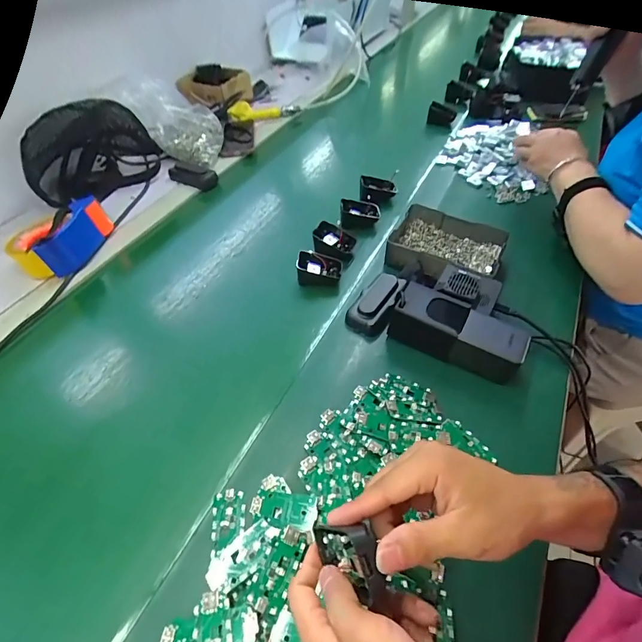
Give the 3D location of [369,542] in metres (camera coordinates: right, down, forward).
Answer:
(0.029, 0.135, 0.236)

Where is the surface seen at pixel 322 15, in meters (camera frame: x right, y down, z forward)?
(0.005, -0.943, 1.195)

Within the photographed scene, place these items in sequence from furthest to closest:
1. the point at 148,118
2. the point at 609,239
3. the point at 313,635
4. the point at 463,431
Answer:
the point at 148,118
the point at 609,239
the point at 463,431
the point at 313,635

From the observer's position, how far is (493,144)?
2.720ft

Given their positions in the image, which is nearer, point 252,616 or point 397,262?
point 252,616

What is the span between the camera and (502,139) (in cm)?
84.7

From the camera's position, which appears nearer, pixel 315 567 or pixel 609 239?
pixel 315 567

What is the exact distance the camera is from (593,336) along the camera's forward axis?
0.652 meters

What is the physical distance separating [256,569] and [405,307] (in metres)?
0.310

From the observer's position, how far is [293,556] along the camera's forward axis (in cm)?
33.8

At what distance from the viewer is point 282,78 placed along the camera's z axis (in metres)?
1.289

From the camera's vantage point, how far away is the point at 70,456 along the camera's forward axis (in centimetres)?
64.1

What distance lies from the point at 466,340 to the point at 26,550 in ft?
2.234

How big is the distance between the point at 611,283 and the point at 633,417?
0.444 m

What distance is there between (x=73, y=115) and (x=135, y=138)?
11.3cm

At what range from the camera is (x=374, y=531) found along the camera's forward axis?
0.260 meters

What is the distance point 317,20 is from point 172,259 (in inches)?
38.30

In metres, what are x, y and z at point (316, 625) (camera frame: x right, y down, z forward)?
(-0.003, 0.185, 0.235)

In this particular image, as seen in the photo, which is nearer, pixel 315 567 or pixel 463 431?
pixel 315 567

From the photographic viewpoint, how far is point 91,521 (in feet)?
1.978

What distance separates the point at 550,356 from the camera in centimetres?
48.9

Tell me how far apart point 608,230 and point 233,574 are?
590mm

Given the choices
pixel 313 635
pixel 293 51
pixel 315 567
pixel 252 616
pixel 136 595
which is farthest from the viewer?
pixel 293 51
